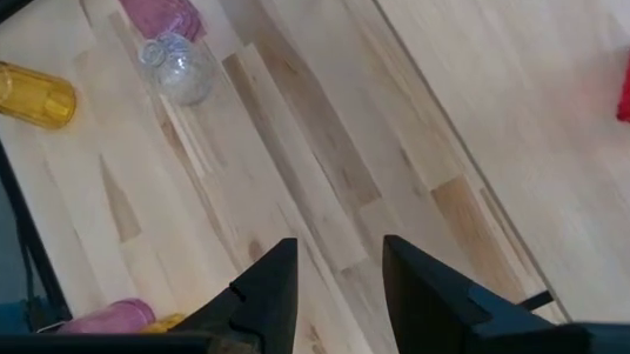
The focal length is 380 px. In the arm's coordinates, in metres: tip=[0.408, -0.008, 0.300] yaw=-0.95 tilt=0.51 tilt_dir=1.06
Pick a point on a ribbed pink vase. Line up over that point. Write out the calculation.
Ribbed pink vase: pixel (126, 316)
Going straight down, the gripper lands at: (381, 233)
Error right in the picture: about -0.280 m
Error up in the picture: about -0.095 m
Picture right, in the arm's axes = (cos(yaw), sin(yaw)) = (cos(-0.95), sin(-0.95)) = (0.582, -0.813)
Picture up, in the arm's axes = (-sin(yaw), cos(yaw)) = (0.813, 0.582)
Move = error right * picture right + error up * picture up = -0.280 * (0.582, -0.813) + (-0.095) * (0.813, 0.582) = (-0.240, 0.172) m
Goal = tip + move = (0.408, -0.008) + (-0.240, 0.172) = (0.168, 0.164) m
Distance to move = sqrt((-0.240)^2 + 0.172^2) = 0.295 m
Lined up already (within 0.02 m)? 0.295 >= 0.02, so no
